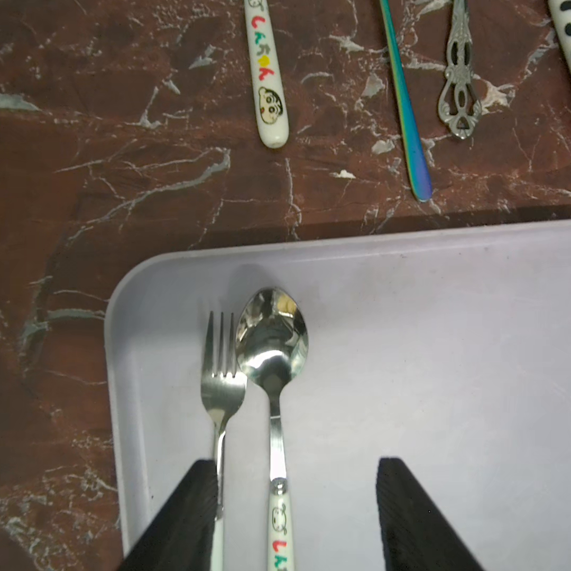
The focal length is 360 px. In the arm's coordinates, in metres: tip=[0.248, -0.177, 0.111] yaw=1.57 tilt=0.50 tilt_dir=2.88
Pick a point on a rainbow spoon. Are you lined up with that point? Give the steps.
Rainbow spoon: pixel (408, 124)
Where the gripper would land: (272, 378)
Offset right in the picture: about 0.075 m
Offset up in the picture: about 0.128 m
Picture right, in the arm's axes = (cos(yaw), sin(yaw)) = (cos(1.57), sin(1.57)) = (0.001, 1.000)
Picture up, in the arm's axes = (-sin(yaw), cos(yaw)) = (-1.000, 0.001)
Move = offset right * picture right + offset up * picture up = 0.075 * (0.001, 1.000) + 0.128 * (-1.000, 0.001) = (-0.128, 0.075) m
Target = tip + move = (0.248, -0.177) + (-0.128, 0.075) = (0.120, -0.102) m
Length of the move = sqrt((-0.128)^2 + 0.075^2) = 0.148 m
Lined up (within 0.02 m)? 0.148 >= 0.02, so no
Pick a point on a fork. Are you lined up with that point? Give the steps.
Fork: pixel (224, 384)
Where the gripper would land: (272, 378)
Offset right in the picture: about -0.024 m
Offset up in the picture: about -0.003 m
Picture right, in the arm's axes = (cos(yaw), sin(yaw)) = (cos(1.57), sin(1.57)) = (0.001, 1.000)
Picture up, in the arm's axes = (-sin(yaw), cos(yaw)) = (-1.000, 0.001)
Move = offset right * picture right + offset up * picture up = -0.024 * (0.001, 1.000) + (-0.003) * (-1.000, 0.001) = (0.003, -0.024) m
Target = tip + move = (0.248, -0.177) + (0.003, -0.024) = (0.251, -0.201) m
Length of the move = sqrt(0.003^2 + (-0.024)^2) = 0.024 m
Lined up (within 0.02 m)? 0.024 >= 0.02, so no
